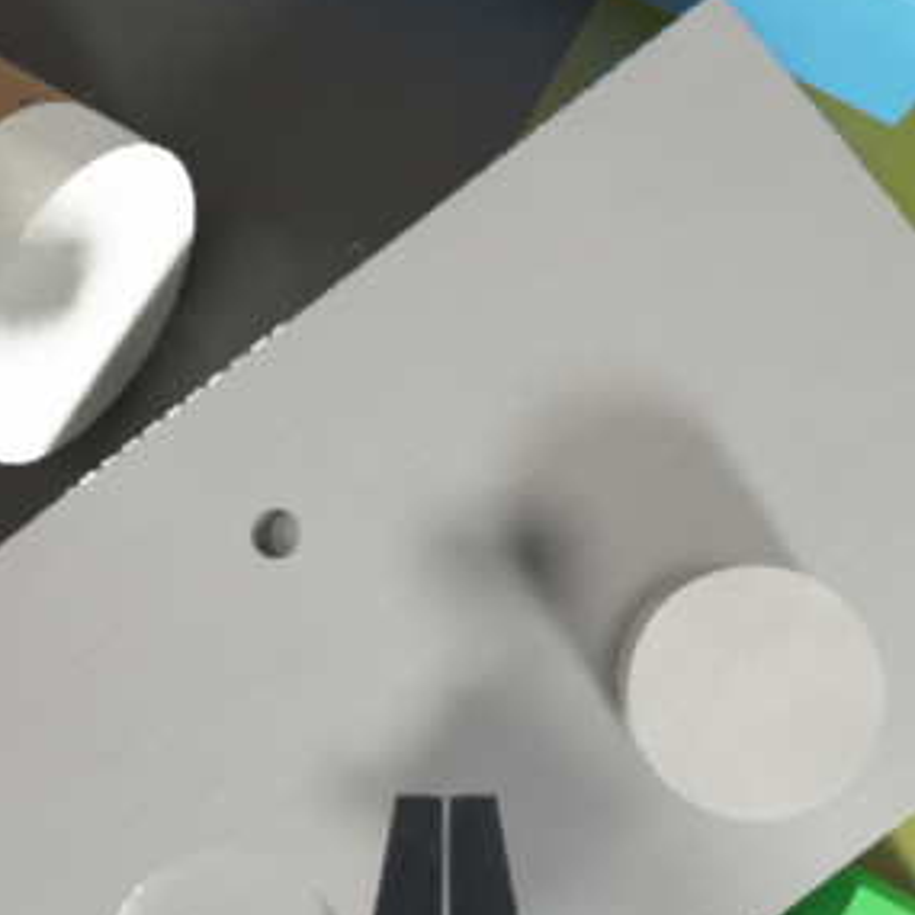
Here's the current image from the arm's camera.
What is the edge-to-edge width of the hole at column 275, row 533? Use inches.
0.4 inches

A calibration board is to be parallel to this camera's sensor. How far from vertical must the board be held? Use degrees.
84°

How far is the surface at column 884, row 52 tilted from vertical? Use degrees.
0°

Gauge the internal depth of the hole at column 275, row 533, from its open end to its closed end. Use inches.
0.5 inches

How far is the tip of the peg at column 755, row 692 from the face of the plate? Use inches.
0.6 inches

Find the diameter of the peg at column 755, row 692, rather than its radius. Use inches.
1.6 inches

